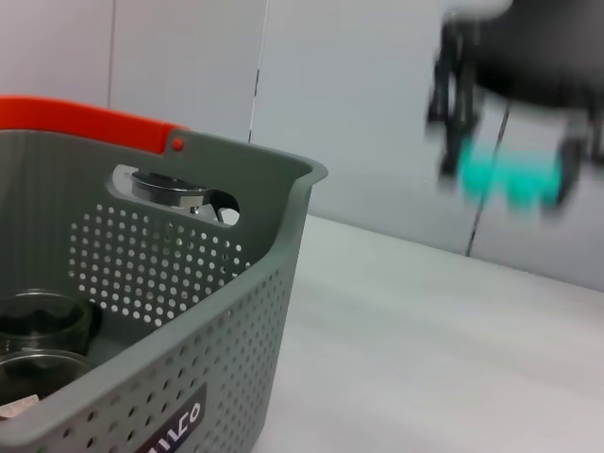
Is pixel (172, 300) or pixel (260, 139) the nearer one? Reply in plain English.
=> Pixel (172, 300) is closer.
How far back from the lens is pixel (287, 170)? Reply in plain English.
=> Estimated at 38.2 centimeters.
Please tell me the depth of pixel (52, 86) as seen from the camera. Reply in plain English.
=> It's 51.6 centimeters away.
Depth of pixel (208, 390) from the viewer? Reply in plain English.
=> Somewhere near 26.2 centimeters.
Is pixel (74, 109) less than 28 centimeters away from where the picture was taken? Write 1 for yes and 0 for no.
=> 0
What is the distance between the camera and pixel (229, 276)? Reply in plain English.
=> About 42.1 centimeters.
